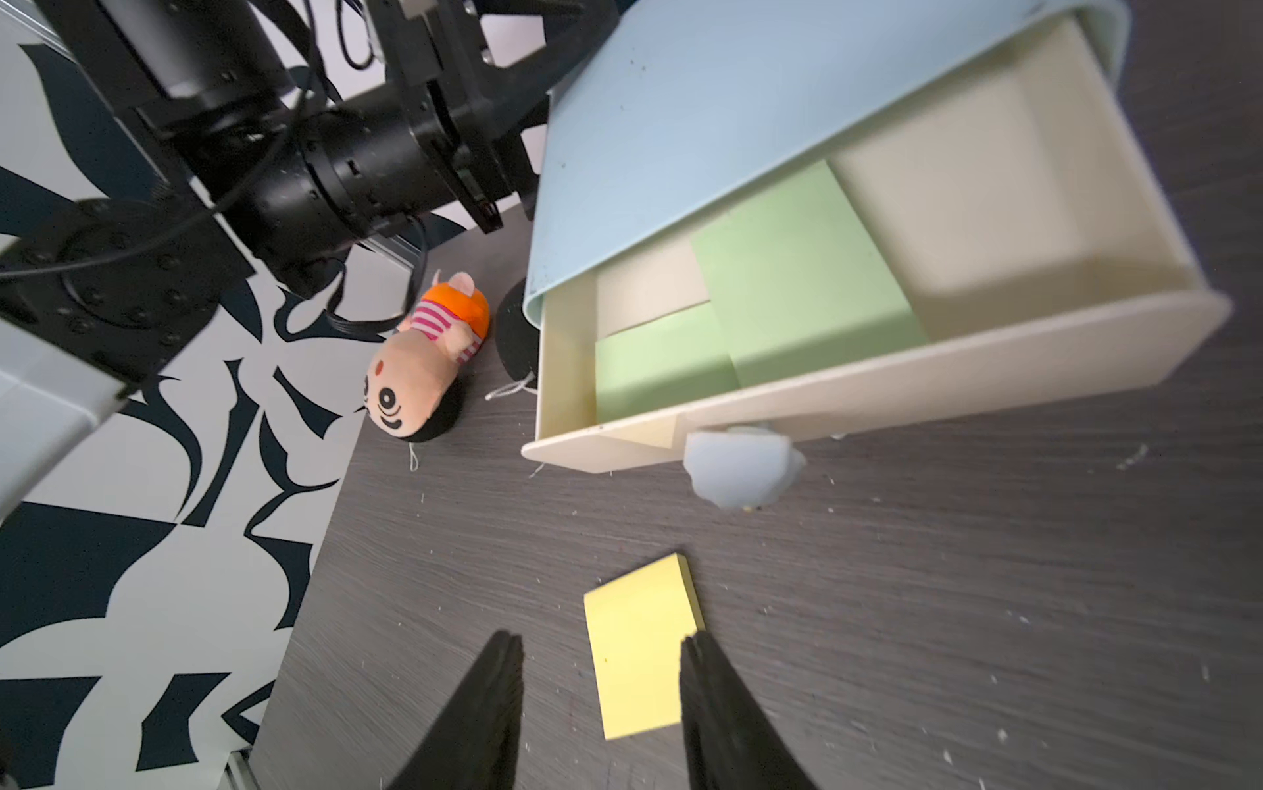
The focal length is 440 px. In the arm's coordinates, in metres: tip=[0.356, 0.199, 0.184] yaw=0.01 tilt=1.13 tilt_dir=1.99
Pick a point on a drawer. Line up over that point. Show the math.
Drawer: at (997, 182)
Going straight down, the gripper lands at: (846, 663)
Offset right in the picture ≈ 0.104 m
Offset up in the picture ≈ 0.125 m
Picture right, in the arm's axes = (cos(yaw), sin(yaw)) = (cos(0.01), sin(0.01)) = (1.000, 0.010)
Picture up, in the arm's axes = (-sin(yaw), cos(yaw)) = (-0.010, 1.000)
Move = offset right × picture right + offset up × picture up = 0.104 × (1.000, 0.010) + 0.125 × (-0.010, 1.000) = (0.103, 0.126) m
New position = tip + move = (0.356, 0.199) + (0.103, 0.126) = (0.459, 0.325) m
Length of the move = √(0.103² + 0.126²) = 0.163 m
Lined up before moving (within 0.02 m)? 0.163 ≥ 0.02, so no
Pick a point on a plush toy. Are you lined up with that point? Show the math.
Plush toy: at (414, 390)
Going straight down, the gripper lands at: (846, 663)
Offset right in the picture ≈ -0.337 m
Offset up in the picture ≈ 0.225 m
Picture right, in the arm's axes = (cos(yaw), sin(yaw)) = (cos(0.01), sin(0.01)) = (1.000, 0.010)
Picture up, in the arm's axes = (-sin(yaw), cos(yaw)) = (-0.010, 1.000)
Move = offset right × picture right + offset up × picture up = -0.337 × (1.000, 0.010) + 0.225 × (-0.010, 1.000) = (-0.339, 0.222) m
New position = tip + move = (0.356, 0.199) + (-0.339, 0.222) = (0.017, 0.421) m
Length of the move = √((-0.339)² + 0.222²) = 0.405 m
Lined up (within 0.02 m)? 0.405 ≥ 0.02, so no
